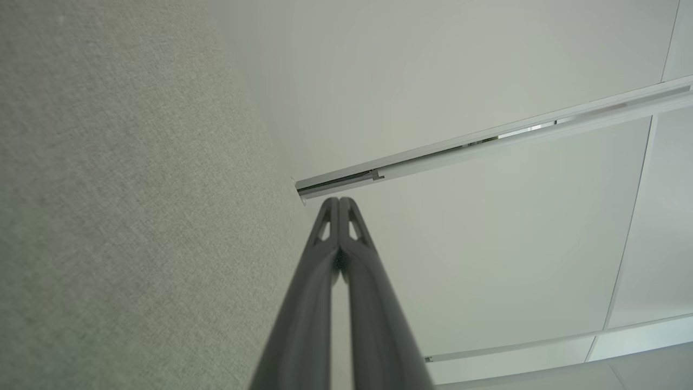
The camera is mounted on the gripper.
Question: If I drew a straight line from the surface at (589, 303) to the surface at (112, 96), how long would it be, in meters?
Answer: about 1.541 m

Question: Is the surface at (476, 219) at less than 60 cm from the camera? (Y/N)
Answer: N

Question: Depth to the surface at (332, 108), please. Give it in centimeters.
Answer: about 71.2 cm

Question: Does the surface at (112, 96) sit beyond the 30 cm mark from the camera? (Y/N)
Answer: N

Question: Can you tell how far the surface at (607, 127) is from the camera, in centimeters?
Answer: about 68.9 cm

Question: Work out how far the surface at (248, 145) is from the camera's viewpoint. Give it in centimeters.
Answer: about 31.3 cm

